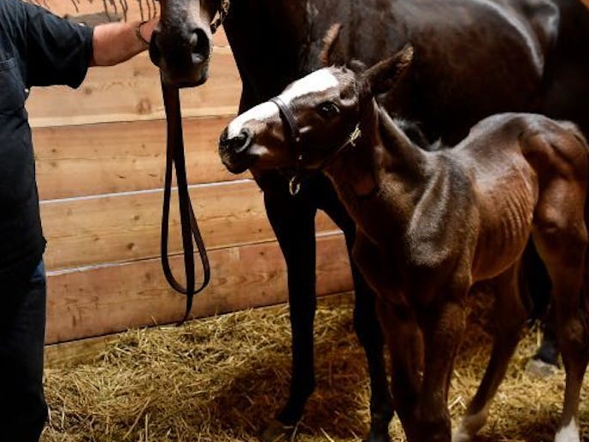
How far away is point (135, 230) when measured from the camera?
3243 mm

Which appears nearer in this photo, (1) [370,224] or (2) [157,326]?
(1) [370,224]

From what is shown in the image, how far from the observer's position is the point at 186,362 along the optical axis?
3.22 m

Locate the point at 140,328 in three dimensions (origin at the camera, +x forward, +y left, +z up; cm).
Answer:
(336, 69, -48)

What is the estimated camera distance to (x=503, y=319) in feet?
8.45

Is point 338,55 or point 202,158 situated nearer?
point 338,55

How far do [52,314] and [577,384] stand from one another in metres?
2.01

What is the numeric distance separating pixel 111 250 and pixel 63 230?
234 millimetres

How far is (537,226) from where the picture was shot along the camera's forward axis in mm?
2423

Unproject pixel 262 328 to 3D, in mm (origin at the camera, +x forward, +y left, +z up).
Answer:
(3509, 157, -492)

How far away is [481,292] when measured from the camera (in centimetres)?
397

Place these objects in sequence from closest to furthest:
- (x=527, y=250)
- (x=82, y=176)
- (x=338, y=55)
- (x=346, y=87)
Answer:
(x=346, y=87), (x=338, y=55), (x=82, y=176), (x=527, y=250)

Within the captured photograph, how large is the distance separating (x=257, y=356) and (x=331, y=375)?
33 centimetres

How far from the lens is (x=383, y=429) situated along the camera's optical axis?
2652mm

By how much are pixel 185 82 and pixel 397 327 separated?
88 centimetres

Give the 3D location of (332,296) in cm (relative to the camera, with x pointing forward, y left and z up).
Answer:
(386, -18, -37)

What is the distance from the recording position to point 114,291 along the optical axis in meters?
3.26

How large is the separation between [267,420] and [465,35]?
5.37 feet

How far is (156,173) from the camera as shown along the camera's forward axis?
324 cm

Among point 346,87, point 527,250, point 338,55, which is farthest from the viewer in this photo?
point 527,250

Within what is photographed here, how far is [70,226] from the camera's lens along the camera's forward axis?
3094 millimetres

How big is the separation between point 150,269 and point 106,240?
0.25 metres
